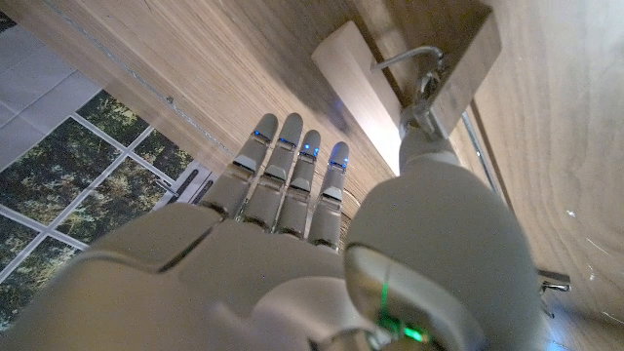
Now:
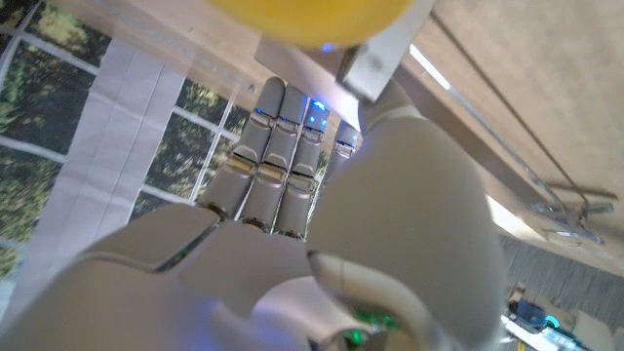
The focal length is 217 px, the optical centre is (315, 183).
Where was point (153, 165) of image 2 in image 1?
[8, 171]
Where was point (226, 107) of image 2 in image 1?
[145, 130]
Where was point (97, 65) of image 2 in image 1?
out of view
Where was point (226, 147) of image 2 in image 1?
[130, 171]
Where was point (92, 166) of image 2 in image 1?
out of view
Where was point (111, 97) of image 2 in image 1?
out of view
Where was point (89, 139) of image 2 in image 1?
out of view
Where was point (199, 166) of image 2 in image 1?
[83, 185]
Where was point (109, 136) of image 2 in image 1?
out of view
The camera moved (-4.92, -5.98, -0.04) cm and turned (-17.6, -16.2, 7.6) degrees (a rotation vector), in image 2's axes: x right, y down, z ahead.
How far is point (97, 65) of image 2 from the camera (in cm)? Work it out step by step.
Same point in image 1: out of view, so can't triangulate
Estimated depth ≈ 49.6 cm
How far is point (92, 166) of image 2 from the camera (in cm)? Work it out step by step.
Same point in image 1: out of view, so can't triangulate
Estimated depth ≈ 50.9 cm
